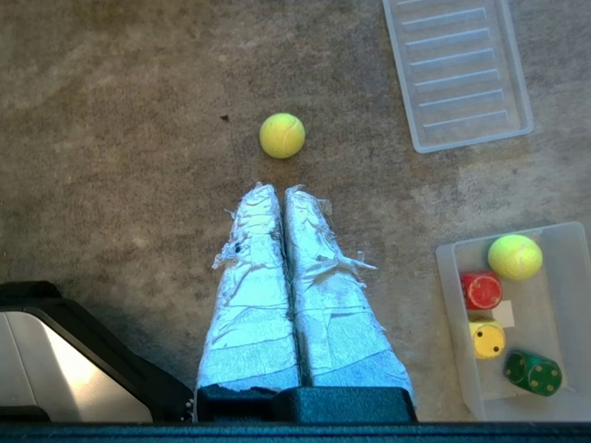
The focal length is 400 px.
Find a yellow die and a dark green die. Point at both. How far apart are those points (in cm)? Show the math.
Yellow die: pixel (488, 339), depth ≈ 56.7 cm
Dark green die: pixel (533, 373), depth ≈ 56.3 cm
Gap in the image plane ≈ 7.8 cm
Depth gap = 56.7 - 56.3 = 0.4 cm
Total distance = √(gap in the image plane² + depth gap²) = √(7.8² + 0.4²) = 7.8 cm
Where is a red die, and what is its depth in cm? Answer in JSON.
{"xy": [480, 289], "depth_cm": 57.1}
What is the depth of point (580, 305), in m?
0.596
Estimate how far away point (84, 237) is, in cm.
64.4
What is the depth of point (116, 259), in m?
0.641
